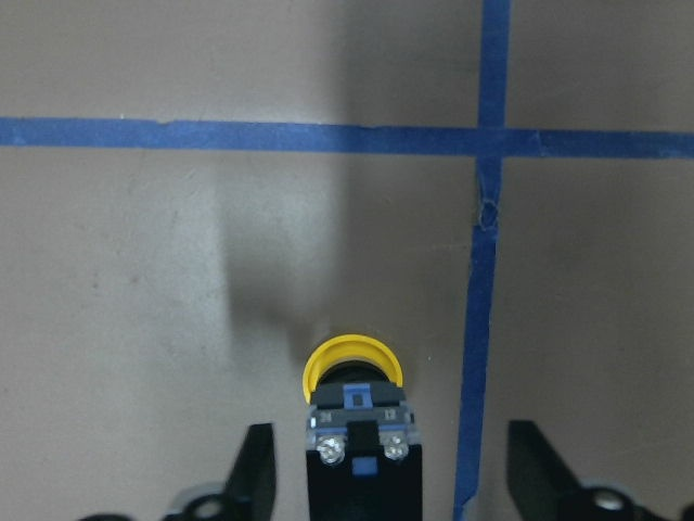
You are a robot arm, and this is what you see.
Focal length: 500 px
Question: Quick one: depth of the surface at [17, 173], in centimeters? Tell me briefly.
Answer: 18.0cm.

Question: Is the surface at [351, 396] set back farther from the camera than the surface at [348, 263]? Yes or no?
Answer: no

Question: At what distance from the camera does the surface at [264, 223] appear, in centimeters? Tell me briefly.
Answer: About 18.9cm.

